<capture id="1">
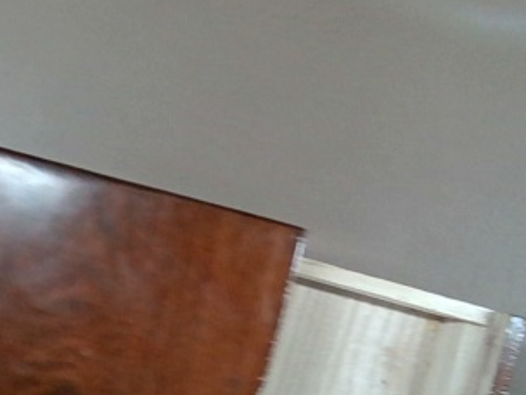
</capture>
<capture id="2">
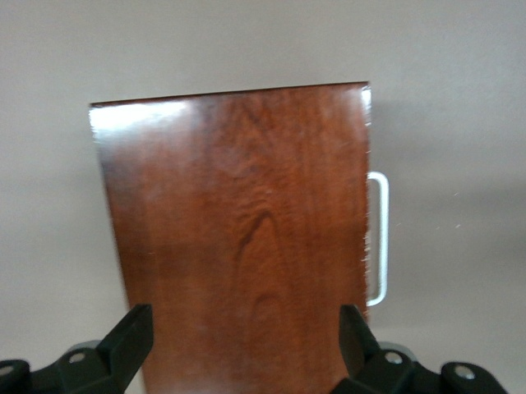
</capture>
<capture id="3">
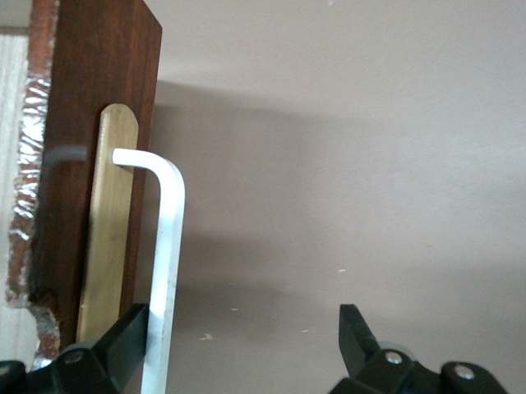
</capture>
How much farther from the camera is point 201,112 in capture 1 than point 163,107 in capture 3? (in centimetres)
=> 27.8
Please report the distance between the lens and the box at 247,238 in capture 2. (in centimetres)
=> 31.9
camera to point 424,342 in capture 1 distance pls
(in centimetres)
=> 44.2
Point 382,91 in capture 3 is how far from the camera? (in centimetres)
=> 27.5
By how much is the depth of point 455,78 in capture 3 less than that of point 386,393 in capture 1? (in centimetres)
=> 16.9
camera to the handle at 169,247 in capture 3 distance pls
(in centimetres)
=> 14.3
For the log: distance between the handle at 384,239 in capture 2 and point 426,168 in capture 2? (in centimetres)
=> 13.3
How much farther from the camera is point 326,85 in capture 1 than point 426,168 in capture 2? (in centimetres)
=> 8.4
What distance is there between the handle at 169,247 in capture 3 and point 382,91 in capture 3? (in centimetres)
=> 22.7
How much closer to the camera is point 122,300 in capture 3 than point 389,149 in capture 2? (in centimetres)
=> 32.7
